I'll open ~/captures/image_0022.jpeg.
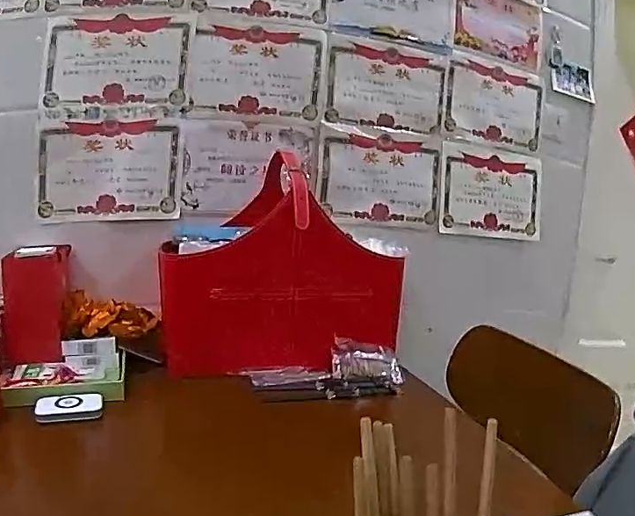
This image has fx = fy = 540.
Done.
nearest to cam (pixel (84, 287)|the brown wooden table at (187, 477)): brown wooden table at (187, 477)
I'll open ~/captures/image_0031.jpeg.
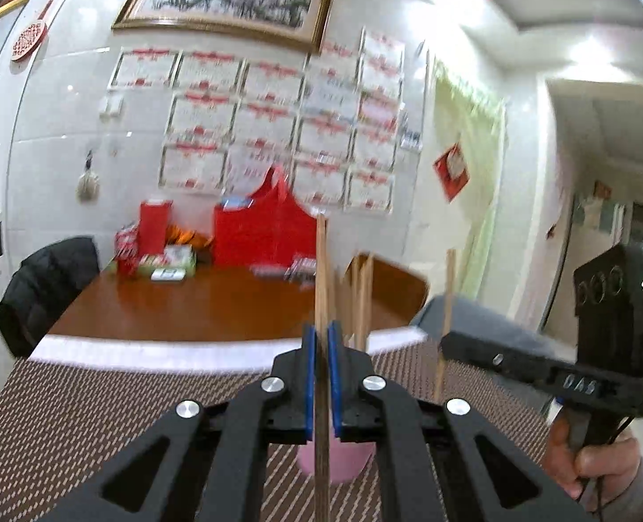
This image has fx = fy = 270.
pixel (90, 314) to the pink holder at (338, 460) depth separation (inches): 8
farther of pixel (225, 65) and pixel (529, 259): pixel (529, 259)
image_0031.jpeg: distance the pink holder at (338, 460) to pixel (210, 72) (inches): 48
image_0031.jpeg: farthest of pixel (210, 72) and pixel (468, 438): pixel (210, 72)
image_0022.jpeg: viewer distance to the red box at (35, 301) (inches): 32
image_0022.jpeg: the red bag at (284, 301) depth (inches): 35
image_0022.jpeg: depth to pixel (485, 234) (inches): 48
